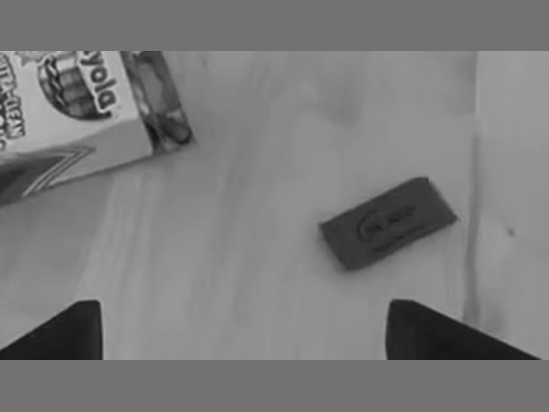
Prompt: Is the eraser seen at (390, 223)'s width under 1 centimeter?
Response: No.

